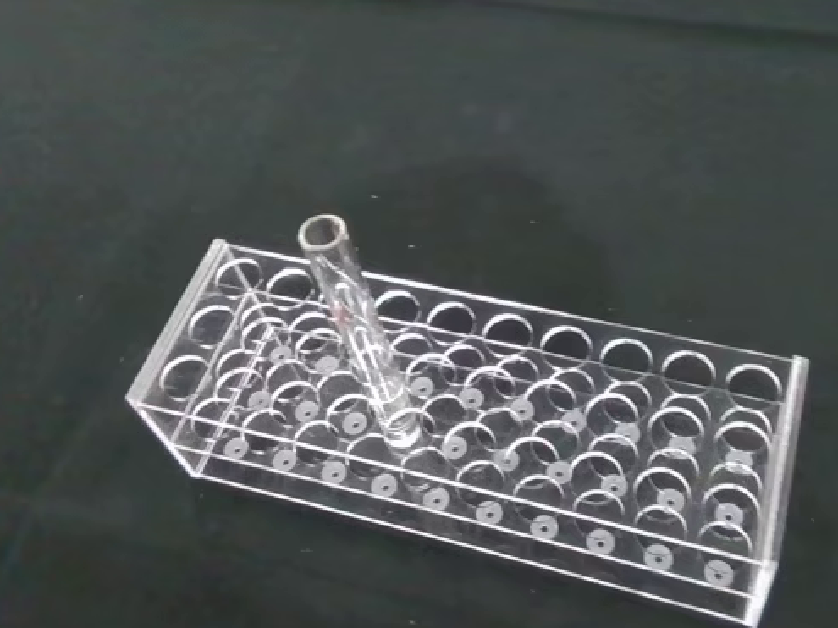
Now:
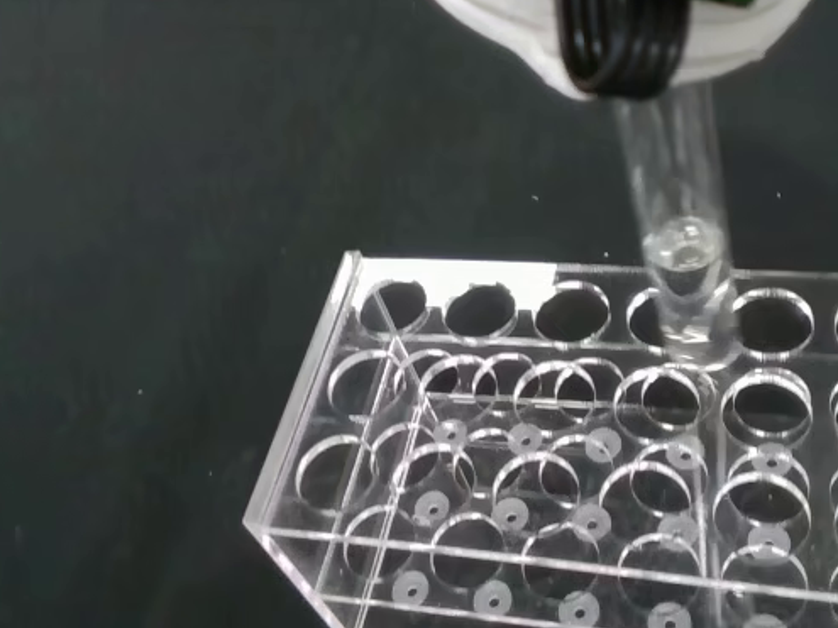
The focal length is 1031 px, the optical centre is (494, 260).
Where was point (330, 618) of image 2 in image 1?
[181, 460]
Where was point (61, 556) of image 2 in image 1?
[16, 400]
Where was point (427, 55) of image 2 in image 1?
[322, 68]
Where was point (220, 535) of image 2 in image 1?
[121, 400]
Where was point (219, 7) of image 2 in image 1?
out of view
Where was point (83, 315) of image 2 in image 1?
[45, 235]
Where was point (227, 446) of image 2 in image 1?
[134, 342]
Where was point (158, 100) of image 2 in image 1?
[117, 71]
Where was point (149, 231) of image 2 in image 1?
[99, 177]
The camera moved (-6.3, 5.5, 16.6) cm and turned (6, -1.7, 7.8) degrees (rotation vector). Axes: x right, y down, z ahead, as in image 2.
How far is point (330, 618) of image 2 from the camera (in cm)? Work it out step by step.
Same point in image 1: (181, 460)
Lens distortion: small
Corrected for the turn = (181, 460) rotated by (-6, 1.7, -7.8) degrees = (244, 612)
Parallax in x = 244 − 330 = -86 px
Pixels from centre = 244 − 494 = -250 px
Depth = (focal length × move right − pixels from centre × move ahead) / parallax = (1031 × (-6.3) − (-250) × 16.6) / (-86) = (-6495.3 − (-4150)) / (-86) = -2345.3 / (-86) = 27.3 cm
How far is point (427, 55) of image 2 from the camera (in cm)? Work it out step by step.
Same point in image 1: (322, 68)
Lens distortion: small
Corrected for the turn = (322, 68) rotated by (-6, 1.7, -7.8) degrees = (338, 201)
Parallax in y = 201 − 55 = 146 px
Pixels from centre = 201 − 260 = -59 px
Depth = (focal length × move down − pixels from centre × move ahead) / parallax = (1031 × 5.5 − (-59) × 16.6) / 146 = (5670.5 − (-979.4)) / 146 = 6649.9 / 146 = 45.5 cm
